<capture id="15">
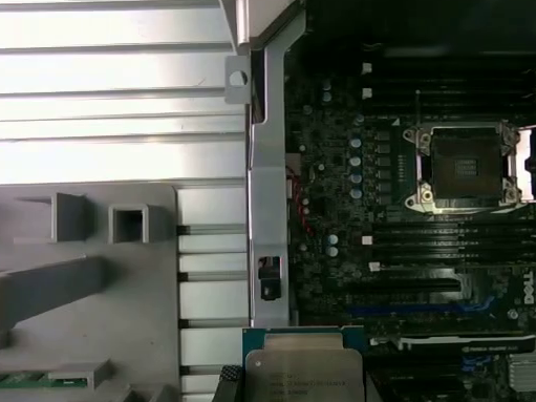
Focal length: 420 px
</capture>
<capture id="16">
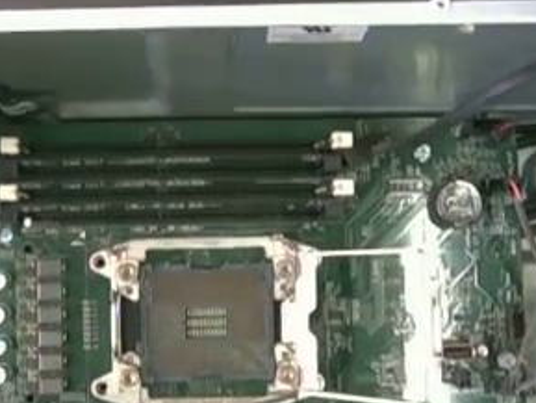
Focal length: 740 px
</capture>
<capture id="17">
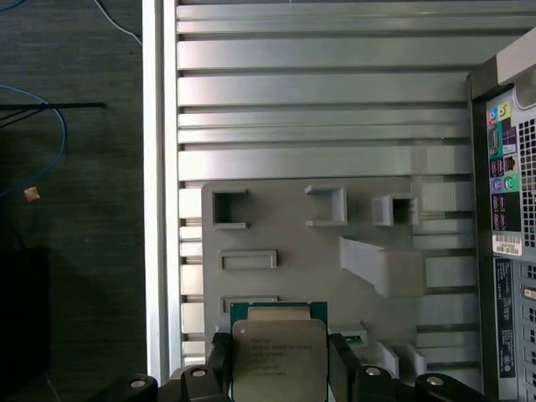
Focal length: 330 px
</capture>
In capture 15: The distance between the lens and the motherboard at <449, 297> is 32.6 cm.
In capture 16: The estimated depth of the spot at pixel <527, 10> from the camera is 19.5 cm.
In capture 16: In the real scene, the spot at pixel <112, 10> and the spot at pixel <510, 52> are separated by 13.5 cm, point to point.
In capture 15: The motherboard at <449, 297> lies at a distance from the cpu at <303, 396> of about 23.0 cm.
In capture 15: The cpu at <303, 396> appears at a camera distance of 14.1 cm.
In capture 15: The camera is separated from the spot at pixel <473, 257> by 32.7 cm.
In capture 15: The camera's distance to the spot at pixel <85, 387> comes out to 32.6 cm.
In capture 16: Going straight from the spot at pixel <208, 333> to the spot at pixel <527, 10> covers 18.9 cm.
